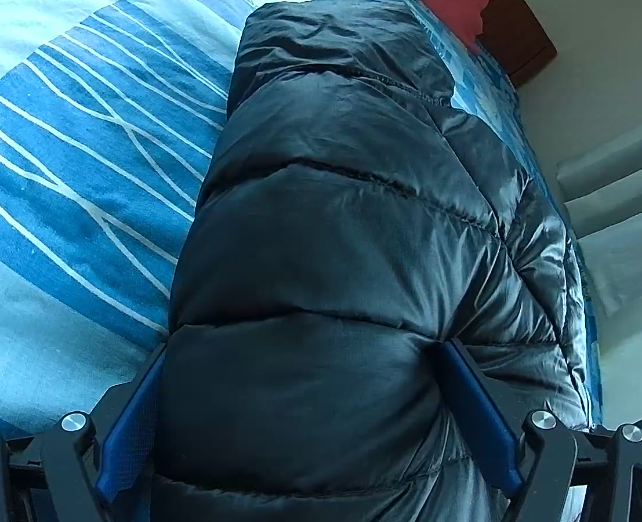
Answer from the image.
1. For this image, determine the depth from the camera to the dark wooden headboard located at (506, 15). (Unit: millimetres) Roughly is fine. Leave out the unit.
1148
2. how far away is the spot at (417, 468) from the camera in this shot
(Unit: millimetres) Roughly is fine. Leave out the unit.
87
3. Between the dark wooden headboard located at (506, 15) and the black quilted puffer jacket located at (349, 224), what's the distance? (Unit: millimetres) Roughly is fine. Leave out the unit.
1732
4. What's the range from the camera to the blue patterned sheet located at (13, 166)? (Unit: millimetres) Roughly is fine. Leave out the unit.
78
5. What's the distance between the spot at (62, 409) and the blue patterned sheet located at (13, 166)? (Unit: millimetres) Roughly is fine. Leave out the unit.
76
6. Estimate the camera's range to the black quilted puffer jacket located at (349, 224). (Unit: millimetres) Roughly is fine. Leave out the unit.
99
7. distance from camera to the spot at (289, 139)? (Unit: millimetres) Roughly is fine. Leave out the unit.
104
